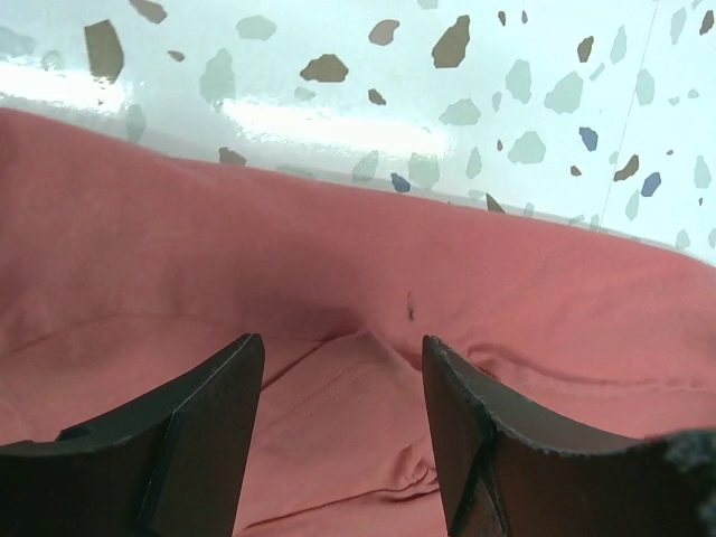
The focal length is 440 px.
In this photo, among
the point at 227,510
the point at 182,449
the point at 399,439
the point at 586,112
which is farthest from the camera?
the point at 586,112

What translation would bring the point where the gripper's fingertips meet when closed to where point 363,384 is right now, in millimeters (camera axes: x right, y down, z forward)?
(7, 20, 26)

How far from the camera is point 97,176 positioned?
0.472 ft

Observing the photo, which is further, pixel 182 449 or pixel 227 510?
pixel 227 510

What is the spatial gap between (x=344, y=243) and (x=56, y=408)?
0.131m

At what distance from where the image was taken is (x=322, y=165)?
0.599 ft

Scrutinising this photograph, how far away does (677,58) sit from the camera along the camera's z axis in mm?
231

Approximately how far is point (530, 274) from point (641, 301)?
82mm

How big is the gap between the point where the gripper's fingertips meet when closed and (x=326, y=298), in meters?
0.027

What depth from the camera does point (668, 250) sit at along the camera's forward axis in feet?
0.825

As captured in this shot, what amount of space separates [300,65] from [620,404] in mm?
285

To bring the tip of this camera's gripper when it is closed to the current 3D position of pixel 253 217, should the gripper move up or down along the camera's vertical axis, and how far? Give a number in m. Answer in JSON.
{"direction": "up", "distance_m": 0.044}

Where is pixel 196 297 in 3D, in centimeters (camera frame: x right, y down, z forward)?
(-6.3, 0.9, 16.2)

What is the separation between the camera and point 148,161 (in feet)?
0.484

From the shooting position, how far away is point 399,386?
0.571 ft

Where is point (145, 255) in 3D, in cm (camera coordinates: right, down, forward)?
(-7.9, -0.6, 15.6)

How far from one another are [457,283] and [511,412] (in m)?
0.118

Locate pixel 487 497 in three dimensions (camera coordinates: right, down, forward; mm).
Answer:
(21, 39, 74)

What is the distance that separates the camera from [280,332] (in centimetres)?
17.2

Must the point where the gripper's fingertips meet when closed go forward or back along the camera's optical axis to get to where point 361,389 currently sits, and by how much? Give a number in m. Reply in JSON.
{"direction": "forward", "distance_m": 0.027}

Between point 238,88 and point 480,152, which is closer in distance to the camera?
point 238,88

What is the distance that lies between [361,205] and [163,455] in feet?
0.400

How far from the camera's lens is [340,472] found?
7.53 inches

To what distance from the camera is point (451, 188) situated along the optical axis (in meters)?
0.206

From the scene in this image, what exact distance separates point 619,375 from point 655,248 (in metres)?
0.086

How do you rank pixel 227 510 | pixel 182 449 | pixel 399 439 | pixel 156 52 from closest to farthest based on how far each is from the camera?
pixel 182 449 < pixel 227 510 < pixel 156 52 < pixel 399 439
